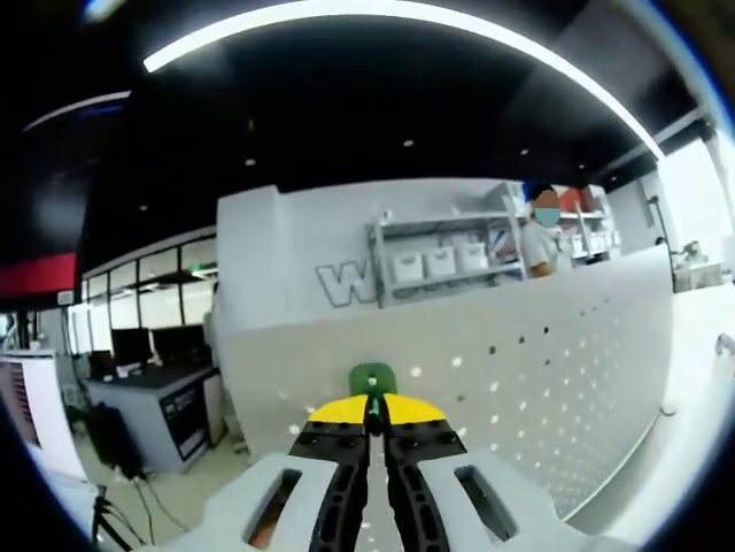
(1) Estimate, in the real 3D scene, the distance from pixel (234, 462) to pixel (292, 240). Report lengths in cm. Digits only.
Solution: 228.8
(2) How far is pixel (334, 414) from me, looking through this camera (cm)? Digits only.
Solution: 8.9
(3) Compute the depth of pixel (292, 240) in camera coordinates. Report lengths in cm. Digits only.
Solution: 257.1
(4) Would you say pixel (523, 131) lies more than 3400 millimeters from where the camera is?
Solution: No.
